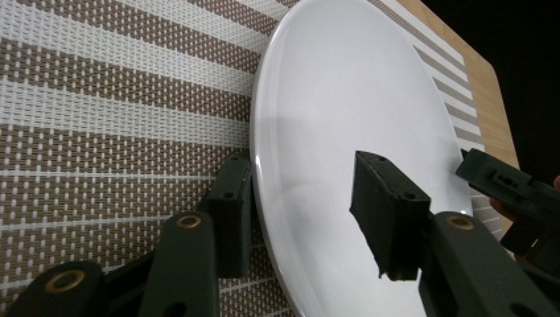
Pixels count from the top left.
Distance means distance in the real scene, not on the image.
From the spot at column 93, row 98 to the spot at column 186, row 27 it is 4.6 centimeters.
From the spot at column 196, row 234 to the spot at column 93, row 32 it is 7.3 centimeters.
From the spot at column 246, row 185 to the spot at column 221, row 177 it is 0.7 centimeters.
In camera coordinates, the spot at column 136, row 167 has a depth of 8.8 centimeters.
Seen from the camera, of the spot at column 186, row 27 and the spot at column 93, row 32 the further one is the spot at column 186, row 27.
